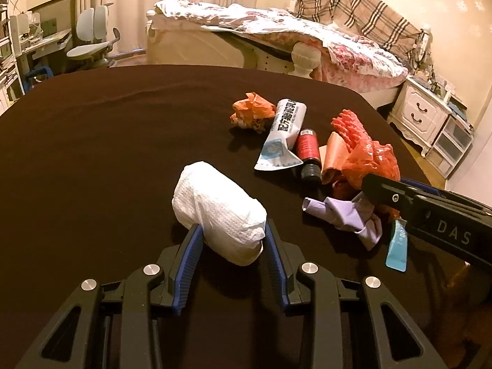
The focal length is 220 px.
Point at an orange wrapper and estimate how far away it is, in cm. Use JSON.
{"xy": [253, 112], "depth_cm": 21.2}
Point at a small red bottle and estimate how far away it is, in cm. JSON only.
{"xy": [308, 144], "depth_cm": 19.9}
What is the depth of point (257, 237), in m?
0.11
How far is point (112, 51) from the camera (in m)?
2.00
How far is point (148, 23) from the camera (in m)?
1.55
